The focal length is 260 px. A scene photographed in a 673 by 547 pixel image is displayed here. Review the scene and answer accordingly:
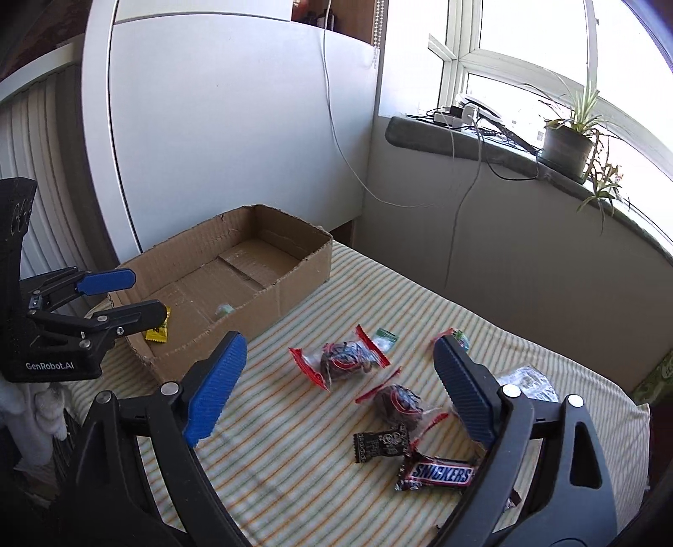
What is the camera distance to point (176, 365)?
0.575 ft

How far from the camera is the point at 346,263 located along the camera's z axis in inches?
15.16

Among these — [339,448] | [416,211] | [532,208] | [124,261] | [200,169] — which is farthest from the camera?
[416,211]

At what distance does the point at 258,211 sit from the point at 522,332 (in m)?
0.716

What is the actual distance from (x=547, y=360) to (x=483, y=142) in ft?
1.566

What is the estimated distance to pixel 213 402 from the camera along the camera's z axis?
71mm

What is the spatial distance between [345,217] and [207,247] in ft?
1.553

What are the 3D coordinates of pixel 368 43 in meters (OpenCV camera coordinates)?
(0.077, -0.561, 0.473)

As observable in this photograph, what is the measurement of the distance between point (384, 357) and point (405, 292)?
0.121 metres

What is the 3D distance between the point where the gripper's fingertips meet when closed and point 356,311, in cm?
18.1

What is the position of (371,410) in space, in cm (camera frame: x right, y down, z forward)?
(3.1, 13.3, 21.0)

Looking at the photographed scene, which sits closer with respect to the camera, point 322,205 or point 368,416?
point 368,416

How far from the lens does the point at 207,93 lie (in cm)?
28.9

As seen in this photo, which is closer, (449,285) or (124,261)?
(124,261)

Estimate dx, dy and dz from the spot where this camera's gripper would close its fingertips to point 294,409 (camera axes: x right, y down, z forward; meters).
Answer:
(-0.040, 0.093, 0.077)

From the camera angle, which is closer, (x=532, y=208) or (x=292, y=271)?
(x=292, y=271)

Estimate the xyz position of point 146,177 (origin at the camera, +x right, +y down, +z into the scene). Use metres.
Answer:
(-0.273, -0.126, 0.279)

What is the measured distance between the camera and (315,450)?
0.574 feet

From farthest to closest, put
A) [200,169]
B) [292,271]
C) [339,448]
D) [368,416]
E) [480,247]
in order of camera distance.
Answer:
[480,247] → [200,169] → [292,271] → [368,416] → [339,448]

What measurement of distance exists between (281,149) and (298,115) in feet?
0.254

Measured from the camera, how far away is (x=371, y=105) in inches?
23.61

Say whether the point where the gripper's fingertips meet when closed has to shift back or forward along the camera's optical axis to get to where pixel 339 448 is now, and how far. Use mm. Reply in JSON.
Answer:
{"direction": "forward", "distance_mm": 50}

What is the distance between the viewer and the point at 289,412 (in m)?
0.202

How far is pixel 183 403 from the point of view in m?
0.061

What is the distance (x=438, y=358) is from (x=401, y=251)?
0.677 m

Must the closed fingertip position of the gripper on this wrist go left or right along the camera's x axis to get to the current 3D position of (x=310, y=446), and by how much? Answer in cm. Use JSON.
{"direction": "left", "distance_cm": 2.4}

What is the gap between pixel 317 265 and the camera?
305 mm
